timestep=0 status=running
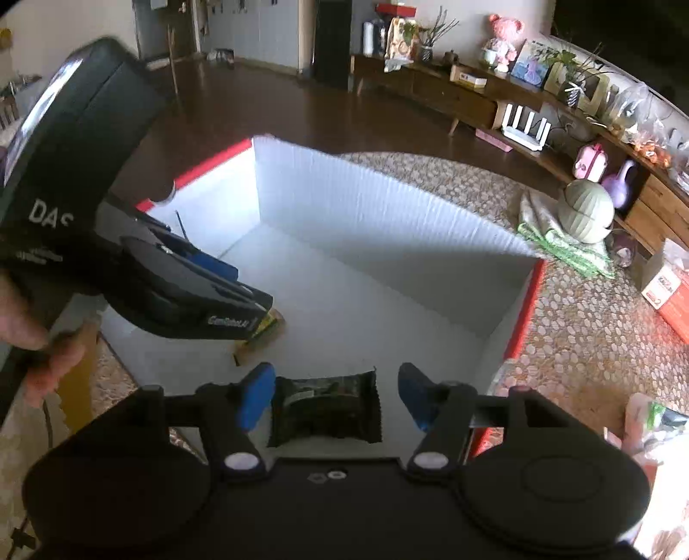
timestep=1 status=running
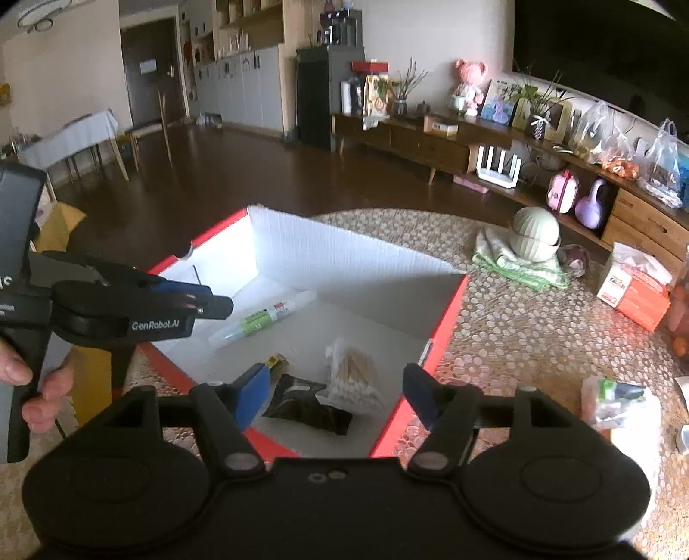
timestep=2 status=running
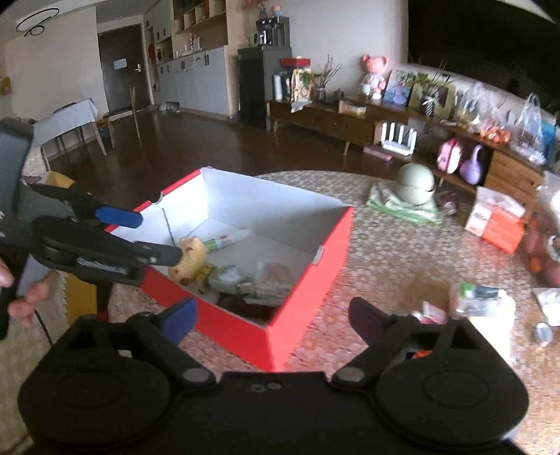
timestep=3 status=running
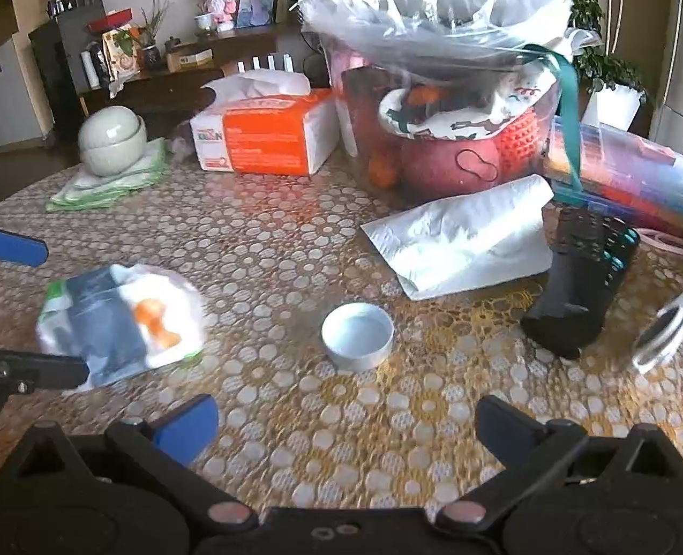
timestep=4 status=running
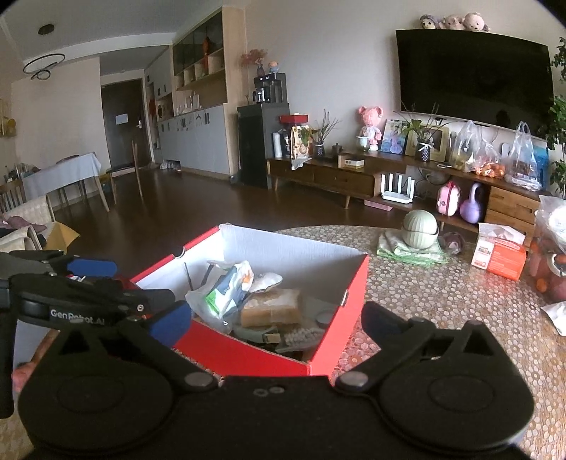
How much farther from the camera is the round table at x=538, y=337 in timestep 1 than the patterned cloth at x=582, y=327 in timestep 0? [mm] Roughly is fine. 72
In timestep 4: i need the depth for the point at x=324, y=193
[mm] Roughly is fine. 2500
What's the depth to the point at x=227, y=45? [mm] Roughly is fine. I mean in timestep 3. 1560
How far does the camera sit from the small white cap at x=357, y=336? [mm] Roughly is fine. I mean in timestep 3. 225
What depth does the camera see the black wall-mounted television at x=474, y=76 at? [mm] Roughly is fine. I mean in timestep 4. 1106
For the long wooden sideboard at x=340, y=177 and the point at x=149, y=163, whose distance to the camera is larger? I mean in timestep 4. point at x=149, y=163
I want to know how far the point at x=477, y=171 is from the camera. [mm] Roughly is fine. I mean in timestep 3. 290
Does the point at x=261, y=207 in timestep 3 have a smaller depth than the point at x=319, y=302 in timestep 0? no
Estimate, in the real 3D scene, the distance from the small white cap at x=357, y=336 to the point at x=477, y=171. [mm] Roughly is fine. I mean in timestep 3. 164
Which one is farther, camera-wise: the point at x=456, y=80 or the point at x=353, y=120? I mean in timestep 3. point at x=353, y=120
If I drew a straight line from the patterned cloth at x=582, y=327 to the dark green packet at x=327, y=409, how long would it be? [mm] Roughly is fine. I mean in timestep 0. 294
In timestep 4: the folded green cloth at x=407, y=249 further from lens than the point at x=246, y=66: no
